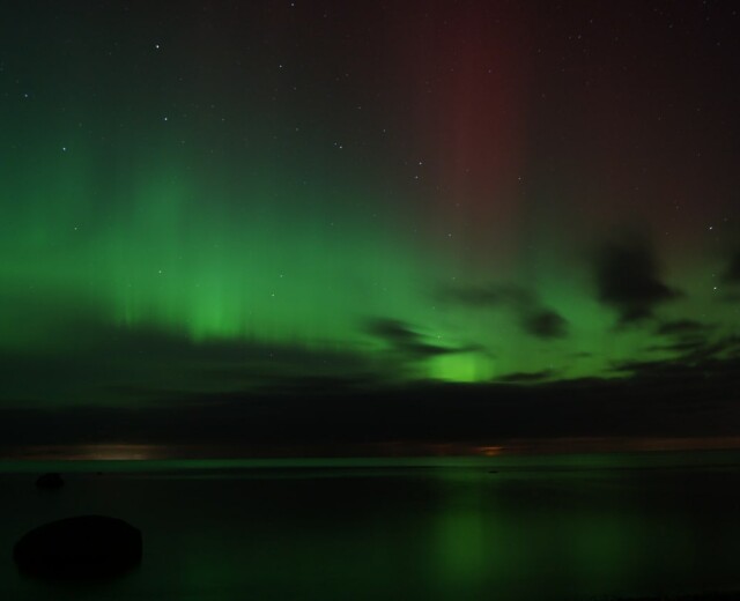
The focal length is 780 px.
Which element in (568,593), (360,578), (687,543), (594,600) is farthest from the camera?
(687,543)

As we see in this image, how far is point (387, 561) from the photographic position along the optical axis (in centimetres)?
3753

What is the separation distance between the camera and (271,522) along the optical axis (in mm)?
56188

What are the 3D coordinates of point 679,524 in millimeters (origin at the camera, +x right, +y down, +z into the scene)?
(20373, 14737, 51469)

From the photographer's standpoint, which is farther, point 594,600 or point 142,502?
point 142,502

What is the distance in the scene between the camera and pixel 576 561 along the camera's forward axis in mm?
35531

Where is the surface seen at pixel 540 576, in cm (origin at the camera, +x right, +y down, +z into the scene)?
(700, 1133, 3209)

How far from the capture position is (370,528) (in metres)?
52.4

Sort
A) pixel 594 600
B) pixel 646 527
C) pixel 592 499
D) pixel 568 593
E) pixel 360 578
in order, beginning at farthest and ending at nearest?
pixel 592 499 → pixel 646 527 → pixel 360 578 → pixel 568 593 → pixel 594 600

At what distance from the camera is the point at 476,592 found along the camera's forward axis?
29141 millimetres

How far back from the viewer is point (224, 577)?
32.8m

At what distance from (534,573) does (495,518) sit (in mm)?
26744

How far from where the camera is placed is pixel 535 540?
44.6 metres

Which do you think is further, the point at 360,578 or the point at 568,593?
the point at 360,578

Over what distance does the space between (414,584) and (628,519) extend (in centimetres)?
3048

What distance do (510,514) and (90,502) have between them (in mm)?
42341

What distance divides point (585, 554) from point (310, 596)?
15.7 meters

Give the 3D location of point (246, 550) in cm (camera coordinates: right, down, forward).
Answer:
(-639, 1300, 4056)

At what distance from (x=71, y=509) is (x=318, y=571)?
4281 centimetres

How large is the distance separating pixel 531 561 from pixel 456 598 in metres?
10.1

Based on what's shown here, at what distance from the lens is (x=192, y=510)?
68.4 m
